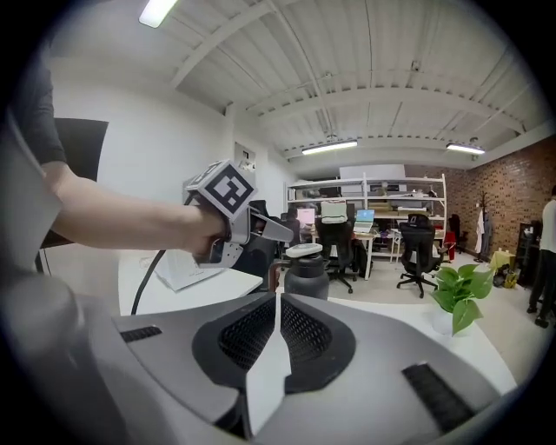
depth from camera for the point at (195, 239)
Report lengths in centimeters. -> 15.9
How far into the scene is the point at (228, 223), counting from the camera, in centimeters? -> 17.4
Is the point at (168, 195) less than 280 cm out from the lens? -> Yes
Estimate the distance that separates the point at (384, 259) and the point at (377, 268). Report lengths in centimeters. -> 65.2
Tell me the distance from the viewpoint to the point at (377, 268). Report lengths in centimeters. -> 215.9
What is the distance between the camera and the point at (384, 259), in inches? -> 100.0
